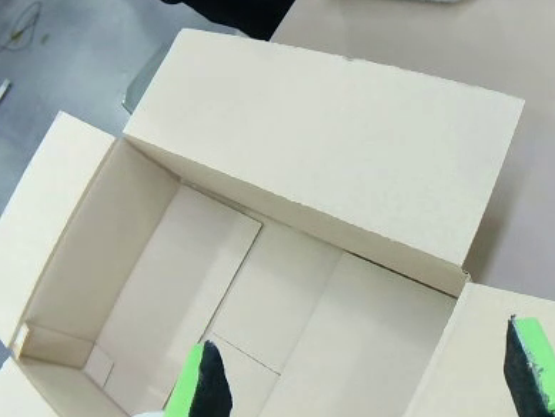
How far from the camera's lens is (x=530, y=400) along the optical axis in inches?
4.12

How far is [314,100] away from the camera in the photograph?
389 mm

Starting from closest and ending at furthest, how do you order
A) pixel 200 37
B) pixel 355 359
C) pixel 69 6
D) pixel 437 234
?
pixel 437 234 < pixel 355 359 < pixel 200 37 < pixel 69 6

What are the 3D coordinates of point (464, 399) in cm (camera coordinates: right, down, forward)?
(10.3, 10.9, 26.5)

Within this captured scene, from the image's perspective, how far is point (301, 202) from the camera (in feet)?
1.198

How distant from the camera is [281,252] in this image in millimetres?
479

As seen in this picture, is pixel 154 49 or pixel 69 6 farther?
pixel 69 6

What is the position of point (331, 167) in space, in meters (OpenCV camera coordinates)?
(0.038, -0.029, 0.363)

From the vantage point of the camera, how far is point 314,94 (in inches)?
15.38

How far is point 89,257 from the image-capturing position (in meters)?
0.509

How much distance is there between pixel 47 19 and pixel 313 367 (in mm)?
3109

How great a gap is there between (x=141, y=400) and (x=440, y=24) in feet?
1.625

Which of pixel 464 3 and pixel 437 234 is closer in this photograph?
pixel 437 234

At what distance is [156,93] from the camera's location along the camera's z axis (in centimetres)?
48.2

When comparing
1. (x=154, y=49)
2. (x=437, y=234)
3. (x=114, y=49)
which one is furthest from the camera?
(x=114, y=49)

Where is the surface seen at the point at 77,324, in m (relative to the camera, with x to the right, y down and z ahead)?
(-0.218, 0.125, 0.523)

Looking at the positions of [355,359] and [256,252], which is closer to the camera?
[355,359]

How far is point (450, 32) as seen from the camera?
0.489 m

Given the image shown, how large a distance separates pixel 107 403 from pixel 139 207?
0.686ft

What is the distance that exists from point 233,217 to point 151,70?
111.0cm

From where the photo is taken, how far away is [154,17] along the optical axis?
2.298 m

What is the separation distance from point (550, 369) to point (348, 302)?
33.0cm

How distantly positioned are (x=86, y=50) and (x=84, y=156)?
89.00 inches
